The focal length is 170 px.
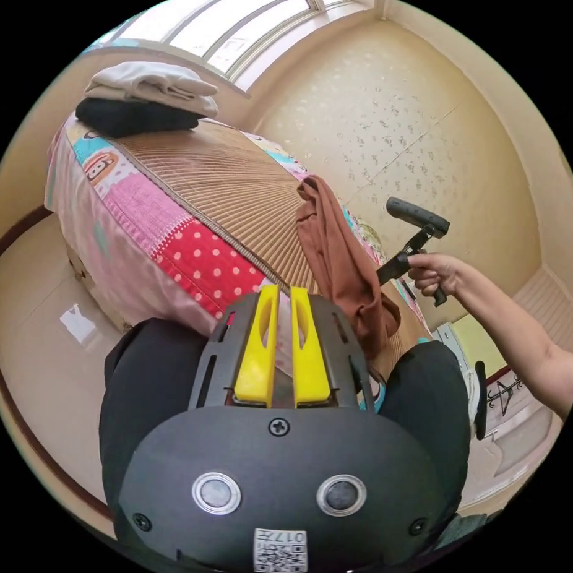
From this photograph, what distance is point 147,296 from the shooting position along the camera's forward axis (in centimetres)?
21.9

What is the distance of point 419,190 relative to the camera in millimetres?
1397

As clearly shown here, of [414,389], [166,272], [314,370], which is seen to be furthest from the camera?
[414,389]

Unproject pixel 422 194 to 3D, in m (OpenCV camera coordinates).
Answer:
(1.487, -1.013, 1.403)

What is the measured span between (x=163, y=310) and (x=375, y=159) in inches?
82.73

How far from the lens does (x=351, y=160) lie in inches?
57.89

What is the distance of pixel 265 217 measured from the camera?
1.150ft

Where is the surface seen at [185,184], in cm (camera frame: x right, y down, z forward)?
(-17.3, -17.5, 24.1)

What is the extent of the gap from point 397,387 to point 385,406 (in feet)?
0.164

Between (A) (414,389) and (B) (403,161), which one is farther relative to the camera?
(B) (403,161)

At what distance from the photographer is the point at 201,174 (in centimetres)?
29.5

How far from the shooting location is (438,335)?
1.949 metres

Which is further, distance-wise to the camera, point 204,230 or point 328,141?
point 328,141

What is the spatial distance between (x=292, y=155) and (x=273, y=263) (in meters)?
1.892

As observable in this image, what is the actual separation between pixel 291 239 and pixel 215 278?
21.0 centimetres

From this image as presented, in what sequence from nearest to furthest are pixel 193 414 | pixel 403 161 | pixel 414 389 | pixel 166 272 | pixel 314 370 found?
1. pixel 193 414
2. pixel 314 370
3. pixel 166 272
4. pixel 414 389
5. pixel 403 161

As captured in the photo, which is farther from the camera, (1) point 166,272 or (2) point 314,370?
(1) point 166,272

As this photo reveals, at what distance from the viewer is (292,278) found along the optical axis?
11.13 inches

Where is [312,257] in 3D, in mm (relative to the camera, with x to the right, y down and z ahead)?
(56, -63, 368)

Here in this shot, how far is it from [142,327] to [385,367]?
50.5cm

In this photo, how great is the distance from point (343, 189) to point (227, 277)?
1902 mm

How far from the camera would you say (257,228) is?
301mm

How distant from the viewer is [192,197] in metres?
0.237
